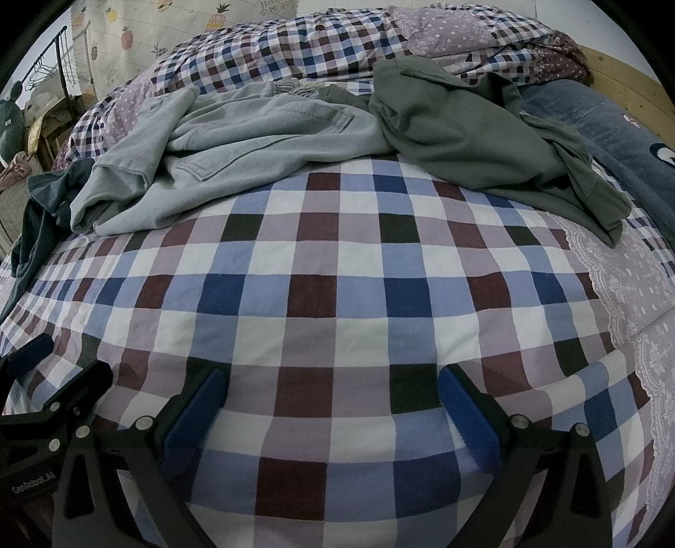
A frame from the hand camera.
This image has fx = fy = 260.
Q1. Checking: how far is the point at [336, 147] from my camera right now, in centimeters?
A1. The point at [336, 147] sits about 18.9 centimeters away.

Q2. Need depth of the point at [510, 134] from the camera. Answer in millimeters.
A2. Close to 152 millimeters.

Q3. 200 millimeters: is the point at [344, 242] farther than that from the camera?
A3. no

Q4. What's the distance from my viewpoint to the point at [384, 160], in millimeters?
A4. Close to 197 millimeters.

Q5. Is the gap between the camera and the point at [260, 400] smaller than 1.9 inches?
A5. no

